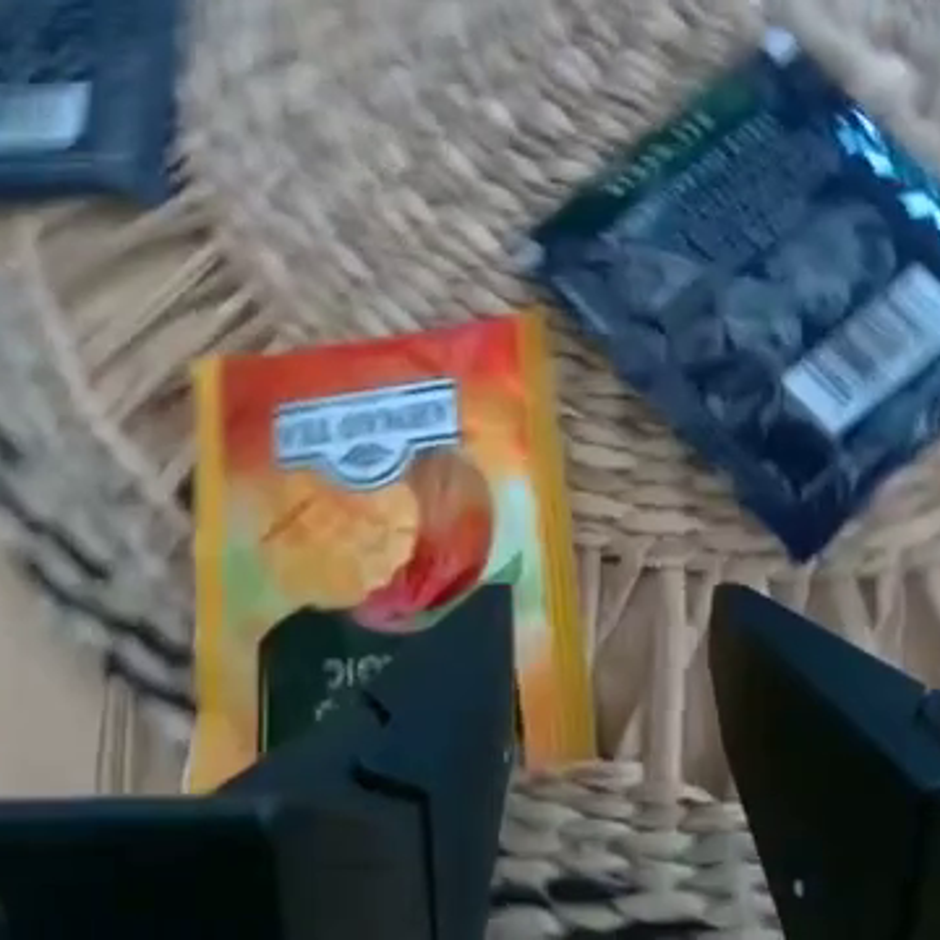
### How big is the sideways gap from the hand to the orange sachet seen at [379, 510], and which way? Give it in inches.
left: 1.4 in

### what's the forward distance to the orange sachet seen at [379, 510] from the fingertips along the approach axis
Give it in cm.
3.1 cm

